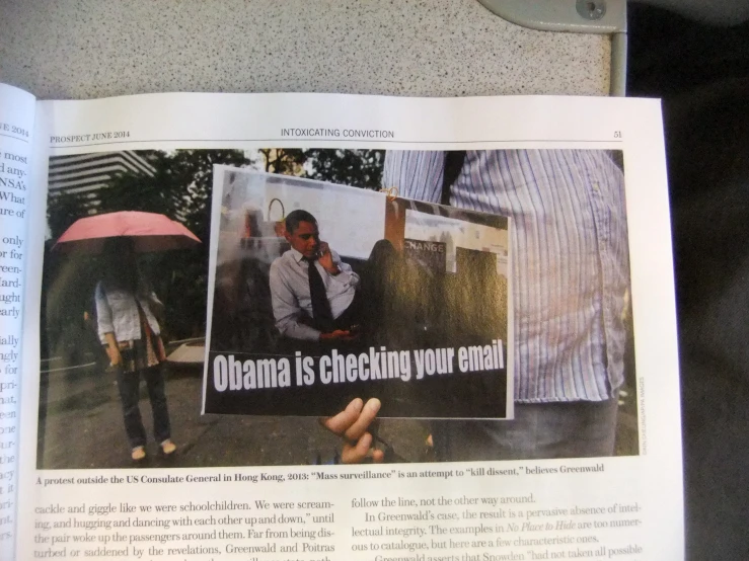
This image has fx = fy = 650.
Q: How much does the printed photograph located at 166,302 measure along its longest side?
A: 18.2 cm.
